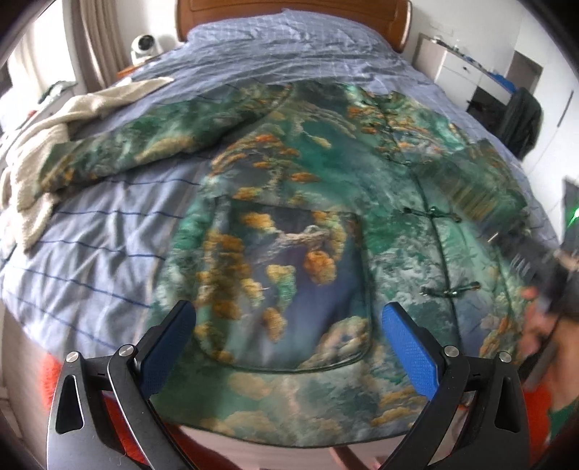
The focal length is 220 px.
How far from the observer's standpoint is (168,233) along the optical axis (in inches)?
8.02

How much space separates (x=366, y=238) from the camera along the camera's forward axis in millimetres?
200

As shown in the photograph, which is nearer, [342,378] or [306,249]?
[342,378]

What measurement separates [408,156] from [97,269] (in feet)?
1.428

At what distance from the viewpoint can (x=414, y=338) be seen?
0.074 m

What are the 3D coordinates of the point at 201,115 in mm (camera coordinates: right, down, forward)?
(-126, -183, 273)

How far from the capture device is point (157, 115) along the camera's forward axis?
27.5 centimetres

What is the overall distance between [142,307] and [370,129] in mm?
392

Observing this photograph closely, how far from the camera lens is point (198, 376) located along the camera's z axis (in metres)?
0.128

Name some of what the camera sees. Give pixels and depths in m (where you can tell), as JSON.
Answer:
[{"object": "green quilted jacket", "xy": [289, 235], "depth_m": 0.195}, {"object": "blue checked bedcover", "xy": [90, 253]}, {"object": "cream knitted garment", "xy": [43, 144]}, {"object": "wooden headboard", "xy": [289, 4]}, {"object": "dark hanging garment", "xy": [521, 119]}, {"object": "white cabinet", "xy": [453, 76]}]

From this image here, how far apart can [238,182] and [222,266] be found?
0.089 metres

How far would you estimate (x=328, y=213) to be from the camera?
0.207 m

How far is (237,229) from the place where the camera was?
190 mm

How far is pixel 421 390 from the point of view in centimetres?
5.9

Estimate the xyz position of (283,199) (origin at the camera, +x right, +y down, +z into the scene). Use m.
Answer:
(-0.004, -0.039, 0.212)

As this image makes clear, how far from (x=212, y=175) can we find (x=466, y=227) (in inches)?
12.02

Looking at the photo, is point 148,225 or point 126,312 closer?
point 126,312

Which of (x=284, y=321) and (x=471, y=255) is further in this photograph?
(x=471, y=255)
